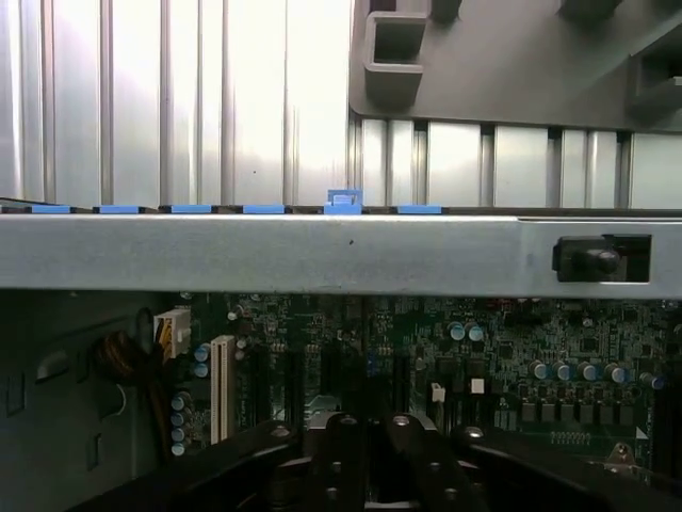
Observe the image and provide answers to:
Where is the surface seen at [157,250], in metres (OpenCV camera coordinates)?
(-0.039, -0.002, 0.090)

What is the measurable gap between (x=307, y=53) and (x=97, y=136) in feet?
0.457

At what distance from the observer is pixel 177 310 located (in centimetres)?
23.6

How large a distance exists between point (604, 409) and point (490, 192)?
0.443 ft

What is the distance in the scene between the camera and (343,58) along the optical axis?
25.1 cm

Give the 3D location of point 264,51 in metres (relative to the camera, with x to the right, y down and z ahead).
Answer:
(-0.046, -0.127, 0.253)

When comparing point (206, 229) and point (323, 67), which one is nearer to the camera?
point (206, 229)

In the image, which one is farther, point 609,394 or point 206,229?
point 609,394

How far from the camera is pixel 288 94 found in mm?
254

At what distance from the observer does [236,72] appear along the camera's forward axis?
25.5 cm

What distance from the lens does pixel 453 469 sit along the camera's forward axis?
8.4 cm

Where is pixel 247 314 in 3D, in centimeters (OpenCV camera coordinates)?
(-5.3, 3.1, 24.4)

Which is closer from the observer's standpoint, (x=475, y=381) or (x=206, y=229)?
(x=206, y=229)

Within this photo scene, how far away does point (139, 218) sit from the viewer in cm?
8.9

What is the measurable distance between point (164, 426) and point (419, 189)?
0.670ft

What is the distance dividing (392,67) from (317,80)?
0.191ft

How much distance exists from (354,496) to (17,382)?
140 millimetres

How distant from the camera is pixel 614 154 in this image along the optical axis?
245mm

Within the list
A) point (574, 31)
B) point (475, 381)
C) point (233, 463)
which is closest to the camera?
point (233, 463)

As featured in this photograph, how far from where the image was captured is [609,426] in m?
0.230

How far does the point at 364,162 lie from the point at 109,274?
18.6 centimetres

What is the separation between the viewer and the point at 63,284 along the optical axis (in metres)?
0.093

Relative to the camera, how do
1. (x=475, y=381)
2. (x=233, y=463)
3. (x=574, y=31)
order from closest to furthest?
(x=233, y=463)
(x=475, y=381)
(x=574, y=31)
